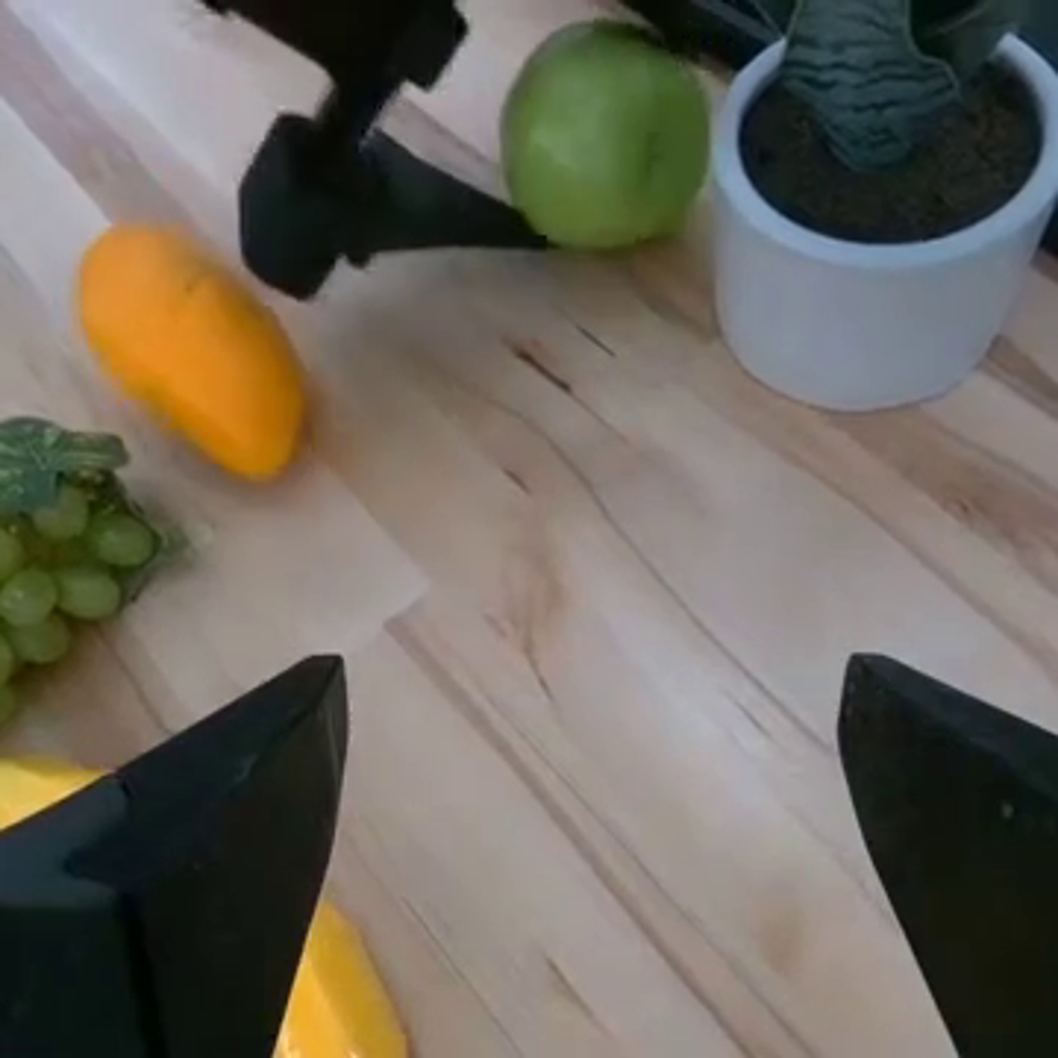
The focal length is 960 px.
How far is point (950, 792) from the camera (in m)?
0.083
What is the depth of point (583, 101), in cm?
30.7
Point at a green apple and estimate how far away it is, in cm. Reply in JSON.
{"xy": [606, 101], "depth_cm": 30.5}
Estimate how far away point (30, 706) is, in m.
0.325
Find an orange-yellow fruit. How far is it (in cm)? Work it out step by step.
Position in the image: (189, 339)
Opposite edges: (90, 250), (296, 442)
Size in the image = sqrt((296 - 90)**2 + (442 - 250)**2) = 282 px
Actual size ~ 10.1 cm
Distance from the camera = focal length * actual size / size in the image = 960 * 10.1 / 282 = 34.4 cm
